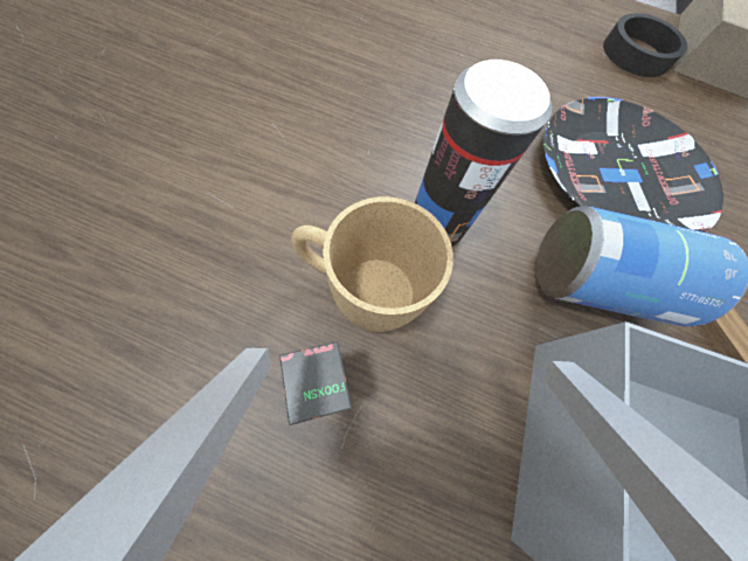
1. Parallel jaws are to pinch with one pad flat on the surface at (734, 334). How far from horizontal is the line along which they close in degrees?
89 deg
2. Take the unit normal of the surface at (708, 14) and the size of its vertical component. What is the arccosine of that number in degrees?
90 deg
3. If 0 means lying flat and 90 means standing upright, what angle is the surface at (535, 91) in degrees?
0 deg
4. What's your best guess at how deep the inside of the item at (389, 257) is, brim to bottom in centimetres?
7.6 cm
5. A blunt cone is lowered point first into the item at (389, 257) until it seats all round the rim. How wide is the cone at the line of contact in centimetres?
7.0 cm
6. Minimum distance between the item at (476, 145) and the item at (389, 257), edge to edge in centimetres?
2.4 cm
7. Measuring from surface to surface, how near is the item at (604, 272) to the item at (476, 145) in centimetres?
6.8 cm
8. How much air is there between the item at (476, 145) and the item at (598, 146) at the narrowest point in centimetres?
10.1 cm
